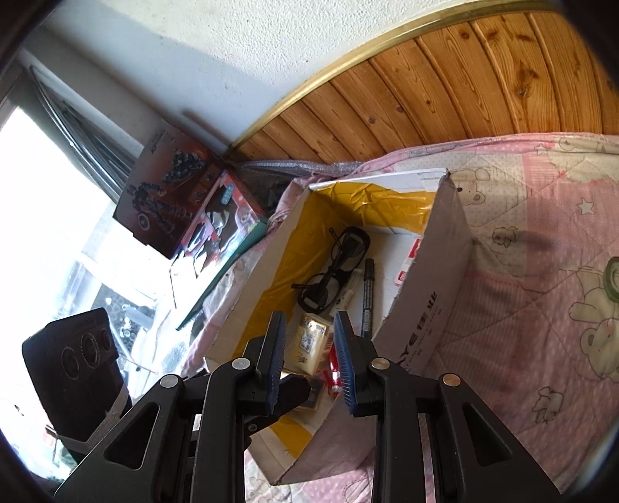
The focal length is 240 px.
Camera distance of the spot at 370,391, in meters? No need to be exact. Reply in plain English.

The camera is separated from the spot at 370,391 by 0.07 m.

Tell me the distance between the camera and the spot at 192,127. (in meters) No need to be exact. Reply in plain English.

The distance from the camera to the spot at 192,127 is 0.70 m.

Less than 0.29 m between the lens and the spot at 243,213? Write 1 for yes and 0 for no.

0

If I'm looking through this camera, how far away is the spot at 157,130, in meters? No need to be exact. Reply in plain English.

The camera is separated from the spot at 157,130 by 0.60 m.

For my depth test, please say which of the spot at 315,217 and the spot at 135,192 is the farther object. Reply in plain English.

In terms of distance to the camera, between the spot at 315,217 and the spot at 135,192 the larger belongs to the spot at 135,192.

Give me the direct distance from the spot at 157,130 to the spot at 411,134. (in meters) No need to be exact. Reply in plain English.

Taking depth into account, the spot at 157,130 and the spot at 411,134 are 0.76 m apart.

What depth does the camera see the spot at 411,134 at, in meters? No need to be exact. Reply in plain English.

The spot at 411,134 appears at a camera distance of 0.37 m.

